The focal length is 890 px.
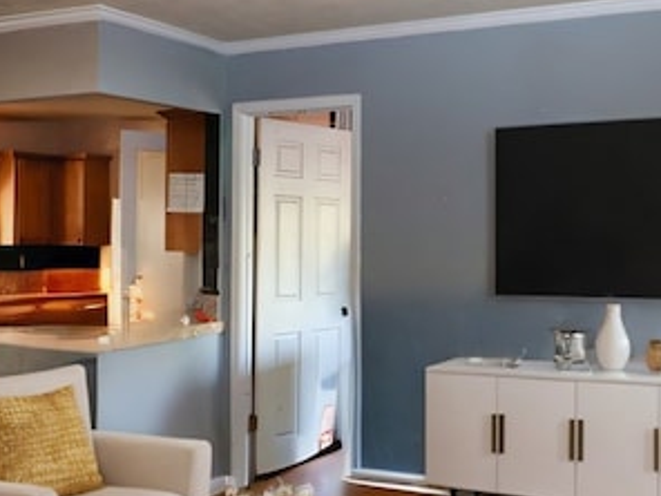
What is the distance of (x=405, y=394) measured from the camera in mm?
4905

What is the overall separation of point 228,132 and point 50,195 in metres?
3.45

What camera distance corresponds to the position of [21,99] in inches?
200

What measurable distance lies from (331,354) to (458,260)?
1.52 meters

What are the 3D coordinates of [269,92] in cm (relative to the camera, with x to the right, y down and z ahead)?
(-34, -90, 538)

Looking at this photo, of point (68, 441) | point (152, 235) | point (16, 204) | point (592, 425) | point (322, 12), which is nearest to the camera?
point (68, 441)

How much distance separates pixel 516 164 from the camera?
4.58 m

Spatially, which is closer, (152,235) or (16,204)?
(152,235)

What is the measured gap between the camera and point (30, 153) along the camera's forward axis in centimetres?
830

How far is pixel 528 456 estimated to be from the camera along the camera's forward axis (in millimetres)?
4116

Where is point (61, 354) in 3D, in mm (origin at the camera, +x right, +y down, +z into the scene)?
(-1332, 543, 4647)

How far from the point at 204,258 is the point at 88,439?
215 cm

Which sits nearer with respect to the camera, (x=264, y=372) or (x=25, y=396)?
(x=25, y=396)

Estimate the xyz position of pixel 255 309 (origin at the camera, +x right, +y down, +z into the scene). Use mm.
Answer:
(-435, 375, 5412)

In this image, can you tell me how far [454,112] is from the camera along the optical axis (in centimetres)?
481

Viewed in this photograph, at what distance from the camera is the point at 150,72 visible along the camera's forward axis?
16.5 feet

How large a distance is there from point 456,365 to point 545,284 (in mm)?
623

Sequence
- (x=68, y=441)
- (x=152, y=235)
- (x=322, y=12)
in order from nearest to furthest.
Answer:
(x=68, y=441) → (x=322, y=12) → (x=152, y=235)

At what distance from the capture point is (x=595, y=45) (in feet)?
14.5

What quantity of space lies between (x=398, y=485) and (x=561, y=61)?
2456 mm

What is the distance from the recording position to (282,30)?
5.12 metres

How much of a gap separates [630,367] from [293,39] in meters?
2.65

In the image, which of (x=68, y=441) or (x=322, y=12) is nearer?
(x=68, y=441)
